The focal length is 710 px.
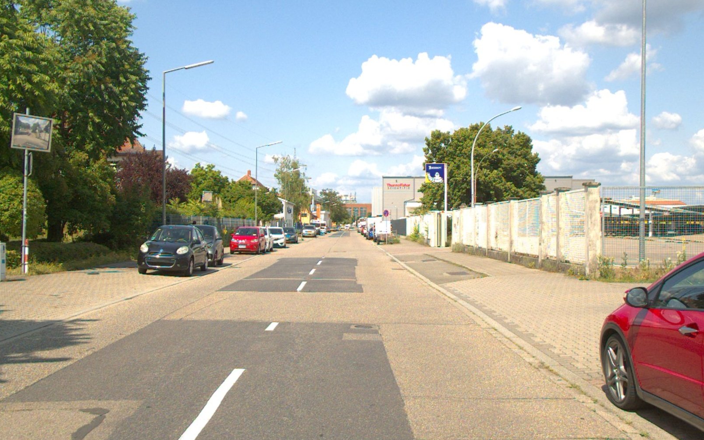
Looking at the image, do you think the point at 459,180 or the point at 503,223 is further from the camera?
the point at 459,180

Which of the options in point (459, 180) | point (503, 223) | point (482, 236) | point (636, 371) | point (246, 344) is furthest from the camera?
point (459, 180)

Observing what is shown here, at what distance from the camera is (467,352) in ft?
28.4

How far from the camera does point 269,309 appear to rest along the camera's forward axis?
12831 mm

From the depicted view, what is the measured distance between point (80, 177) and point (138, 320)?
17.5 meters

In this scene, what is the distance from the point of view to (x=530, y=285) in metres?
16.8

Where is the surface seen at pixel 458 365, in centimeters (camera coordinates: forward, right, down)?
(790, 119, 155)

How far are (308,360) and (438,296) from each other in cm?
775

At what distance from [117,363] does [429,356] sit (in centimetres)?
357

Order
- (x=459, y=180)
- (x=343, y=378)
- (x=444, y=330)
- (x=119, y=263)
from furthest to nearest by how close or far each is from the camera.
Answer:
(x=459, y=180) → (x=119, y=263) → (x=444, y=330) → (x=343, y=378)

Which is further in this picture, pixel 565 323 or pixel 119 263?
pixel 119 263

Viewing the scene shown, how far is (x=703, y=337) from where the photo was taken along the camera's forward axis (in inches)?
188

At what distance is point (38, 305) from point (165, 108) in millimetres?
21571

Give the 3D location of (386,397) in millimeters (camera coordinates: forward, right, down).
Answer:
(6391, 313, 1529)

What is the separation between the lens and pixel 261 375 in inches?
281

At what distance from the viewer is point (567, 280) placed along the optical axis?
17.8m

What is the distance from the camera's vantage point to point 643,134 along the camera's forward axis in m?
18.5

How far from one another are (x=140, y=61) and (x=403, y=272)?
609 inches

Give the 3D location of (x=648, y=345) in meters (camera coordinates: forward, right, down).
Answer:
(5.64, 2.35, 0.95)

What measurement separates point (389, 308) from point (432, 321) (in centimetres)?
171

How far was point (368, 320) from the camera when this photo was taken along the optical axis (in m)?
11.6

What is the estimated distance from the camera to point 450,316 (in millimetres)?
11954

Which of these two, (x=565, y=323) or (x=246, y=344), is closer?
(x=246, y=344)
